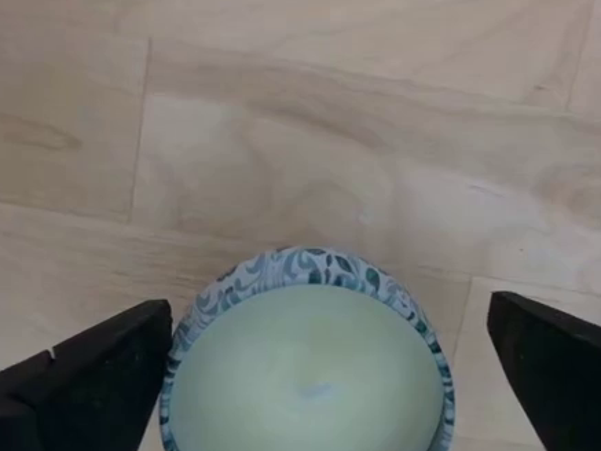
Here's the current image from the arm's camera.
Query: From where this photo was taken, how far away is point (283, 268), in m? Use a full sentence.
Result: Along the camera's viewing axis, point (283, 268) is 0.090 m out.
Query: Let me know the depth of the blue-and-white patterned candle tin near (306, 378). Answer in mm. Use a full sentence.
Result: The blue-and-white patterned candle tin near (306, 378) sits 98 mm from the camera.
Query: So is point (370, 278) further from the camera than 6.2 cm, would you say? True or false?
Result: True.
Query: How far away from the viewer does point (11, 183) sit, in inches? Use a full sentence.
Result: In this image, the depth of point (11, 183) is roughly 4.5 in.
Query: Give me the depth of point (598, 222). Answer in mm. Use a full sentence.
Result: The distance from the camera to point (598, 222) is 122 mm.
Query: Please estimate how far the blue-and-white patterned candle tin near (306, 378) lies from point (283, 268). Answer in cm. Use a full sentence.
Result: The direct distance between the blue-and-white patterned candle tin near (306, 378) and point (283, 268) works out to 2.7 cm.
